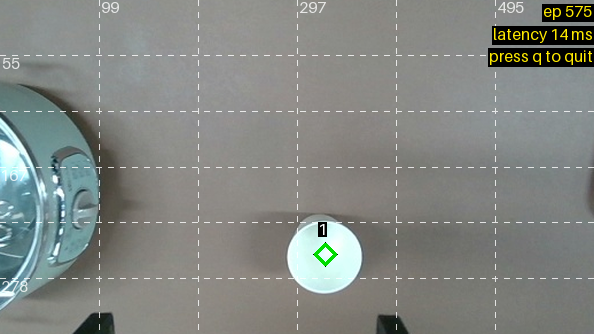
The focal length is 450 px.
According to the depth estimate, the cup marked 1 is 474 mm from the camera.
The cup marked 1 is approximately 77 mm in width.
